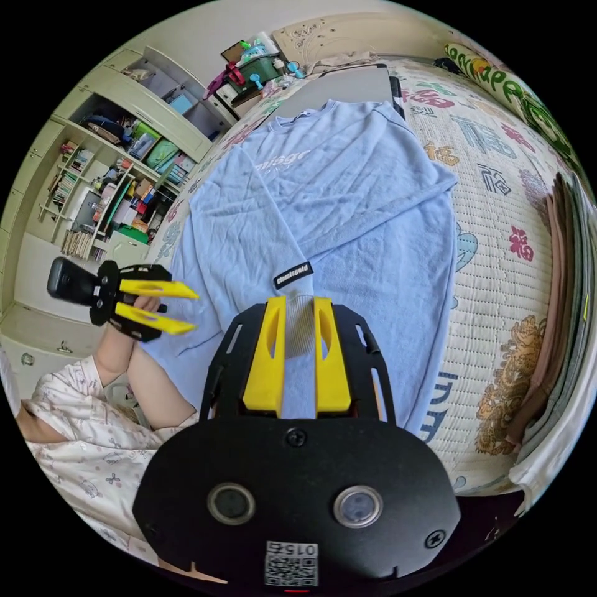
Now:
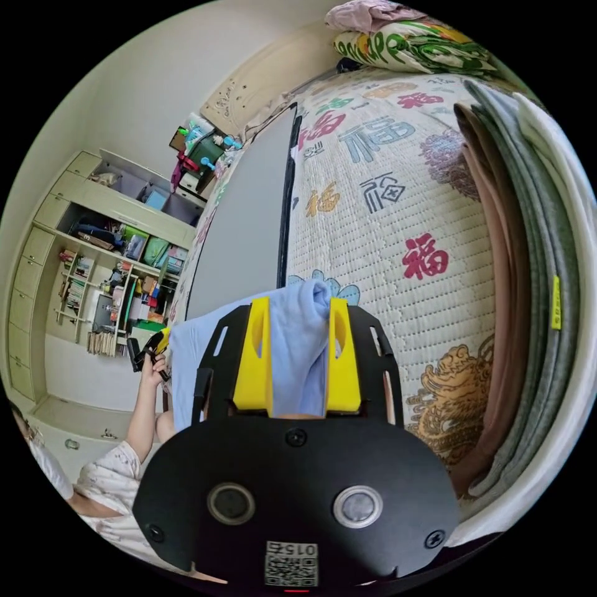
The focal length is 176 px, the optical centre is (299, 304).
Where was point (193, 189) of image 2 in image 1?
[228, 102]
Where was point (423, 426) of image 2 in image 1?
[505, 373]
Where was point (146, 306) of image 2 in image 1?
[133, 211]
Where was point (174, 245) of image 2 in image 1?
[183, 154]
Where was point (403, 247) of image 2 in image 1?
[509, 228]
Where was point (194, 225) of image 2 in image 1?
[211, 139]
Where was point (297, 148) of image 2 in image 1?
[402, 100]
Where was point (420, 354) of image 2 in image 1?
[513, 311]
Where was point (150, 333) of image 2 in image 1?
[130, 240]
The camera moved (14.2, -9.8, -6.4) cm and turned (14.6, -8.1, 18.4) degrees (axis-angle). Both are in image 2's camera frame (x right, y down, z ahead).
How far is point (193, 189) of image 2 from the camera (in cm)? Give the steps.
Match in image 1: (228, 102)
Lens distortion: too large to triangulate
Depth ≈ 171.4 cm
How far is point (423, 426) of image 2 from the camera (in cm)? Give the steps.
Match in image 1: (505, 373)
Lens distortion: too large to triangulate
Depth ≈ 11.6 cm
